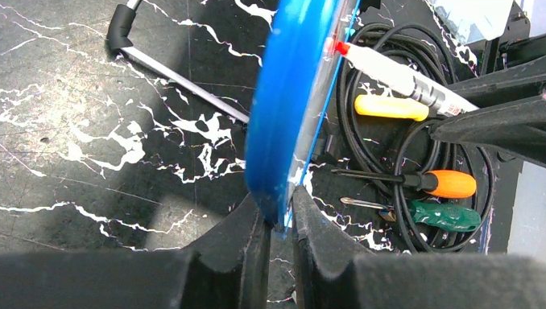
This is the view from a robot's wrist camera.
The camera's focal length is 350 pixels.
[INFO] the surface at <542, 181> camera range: 19.0 inches
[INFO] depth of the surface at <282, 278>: 10.0 inches
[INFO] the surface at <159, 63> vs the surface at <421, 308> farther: the surface at <159, 63>
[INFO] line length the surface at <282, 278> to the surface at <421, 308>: 9.3 inches
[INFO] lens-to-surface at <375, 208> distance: 12.0 inches
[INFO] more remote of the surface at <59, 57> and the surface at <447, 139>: the surface at <59, 57>
